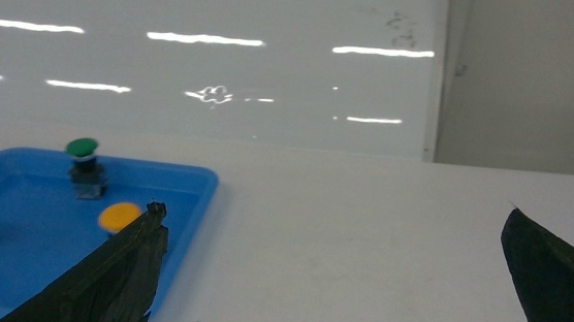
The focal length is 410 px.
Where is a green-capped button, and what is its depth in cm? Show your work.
Pixel: (80, 148)
Edge pixels: (66, 150), (97, 145)
Size in the image = √((97 − 66)² + (150 − 145)²) = 31 px
Real size ≈ 3.8 cm
Distance = focal length × real size / size in the image = 410 × 3.8 / 31 = 50.3 cm
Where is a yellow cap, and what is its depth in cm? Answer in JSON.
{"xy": [119, 215], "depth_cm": 41.0}
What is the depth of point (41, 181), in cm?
56.6
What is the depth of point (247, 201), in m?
0.561
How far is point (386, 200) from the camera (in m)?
0.590
